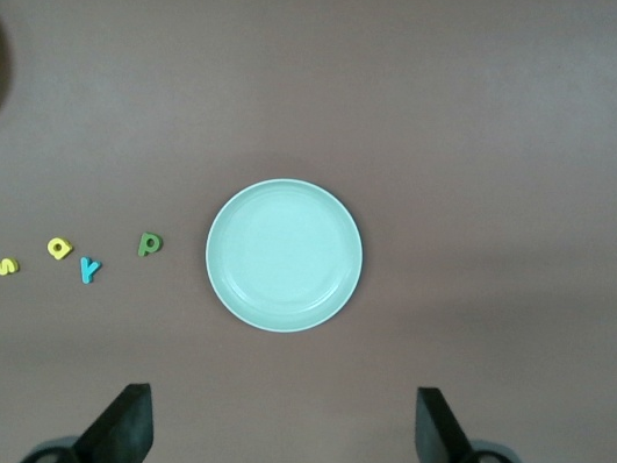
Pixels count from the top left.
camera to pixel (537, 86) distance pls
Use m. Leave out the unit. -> 0.563
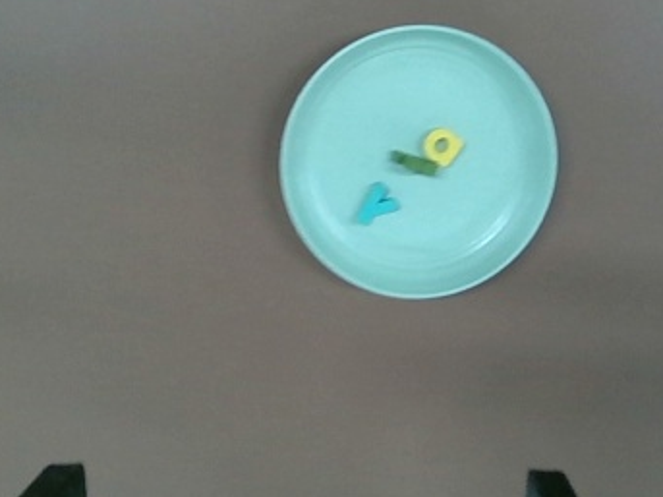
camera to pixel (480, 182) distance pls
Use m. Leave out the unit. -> 0.558
